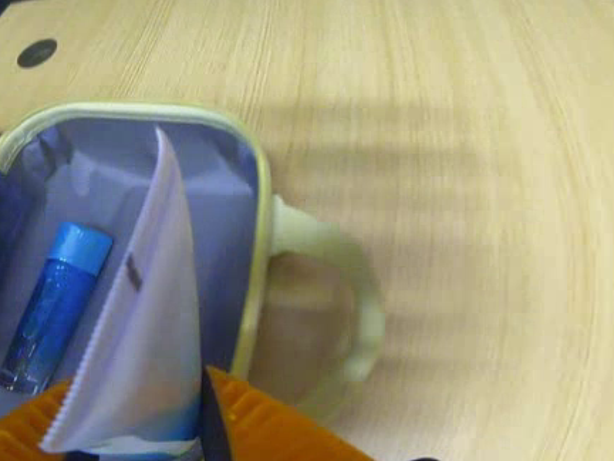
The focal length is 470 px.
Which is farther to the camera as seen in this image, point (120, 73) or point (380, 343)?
point (120, 73)

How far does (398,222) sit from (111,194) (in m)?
0.215

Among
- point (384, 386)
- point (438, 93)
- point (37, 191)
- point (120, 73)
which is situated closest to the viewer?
point (384, 386)

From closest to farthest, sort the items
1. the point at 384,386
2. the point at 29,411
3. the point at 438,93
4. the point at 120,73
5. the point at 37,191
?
the point at 29,411, the point at 384,386, the point at 37,191, the point at 438,93, the point at 120,73

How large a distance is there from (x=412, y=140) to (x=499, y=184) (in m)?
0.078

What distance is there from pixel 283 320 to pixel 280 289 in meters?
0.024

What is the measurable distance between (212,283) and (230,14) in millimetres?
314

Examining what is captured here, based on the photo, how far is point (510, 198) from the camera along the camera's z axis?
1.033 ft

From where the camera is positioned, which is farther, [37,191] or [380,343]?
[37,191]

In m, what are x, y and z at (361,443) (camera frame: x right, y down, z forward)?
(0.045, 0.145, 0.253)

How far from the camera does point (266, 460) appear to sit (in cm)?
9.9

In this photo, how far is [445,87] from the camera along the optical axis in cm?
35.9

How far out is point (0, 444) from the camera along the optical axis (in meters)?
0.084

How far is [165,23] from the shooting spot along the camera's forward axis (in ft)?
1.386

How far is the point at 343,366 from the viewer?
10.84 inches

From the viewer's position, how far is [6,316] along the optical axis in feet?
0.888

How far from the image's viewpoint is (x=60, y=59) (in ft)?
1.367

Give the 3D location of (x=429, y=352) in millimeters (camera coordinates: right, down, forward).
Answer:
(83, 86, 276)

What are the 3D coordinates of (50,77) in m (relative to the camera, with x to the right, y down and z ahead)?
(-0.266, -0.187, 0.406)

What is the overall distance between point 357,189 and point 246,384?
0.211 metres

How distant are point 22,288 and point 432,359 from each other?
0.288m

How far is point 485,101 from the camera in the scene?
0.350 meters

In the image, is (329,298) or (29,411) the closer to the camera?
(29,411)
